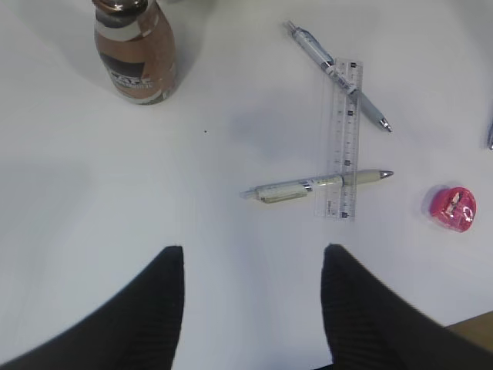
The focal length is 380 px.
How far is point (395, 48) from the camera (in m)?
0.401
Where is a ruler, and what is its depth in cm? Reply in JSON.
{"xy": [340, 130], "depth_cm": 37.2}
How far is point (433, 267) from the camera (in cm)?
36.9
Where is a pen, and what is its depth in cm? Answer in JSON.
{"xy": [302, 36], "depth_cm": 38.2}
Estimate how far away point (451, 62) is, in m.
0.408
